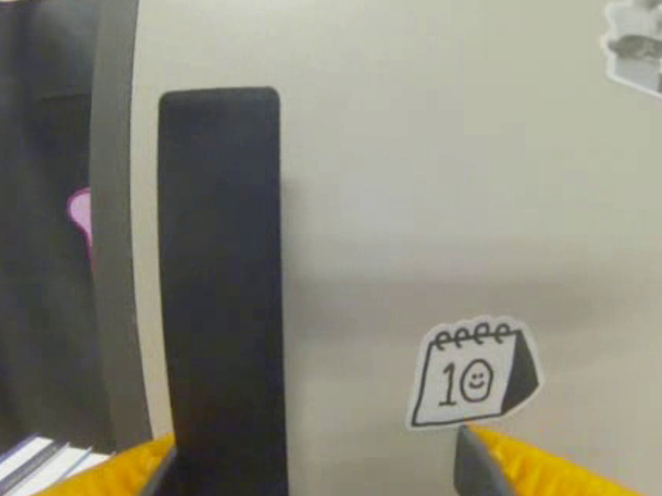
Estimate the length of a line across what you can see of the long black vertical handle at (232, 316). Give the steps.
Real size: about 2.9 cm
Endpoints: (164, 319), (281, 315)
Size in pixels = sqrt((281 - 164)^2 + (319 - 315)^2) = 117 px
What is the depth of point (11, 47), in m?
0.583
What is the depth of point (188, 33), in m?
0.142
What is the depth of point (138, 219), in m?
0.146
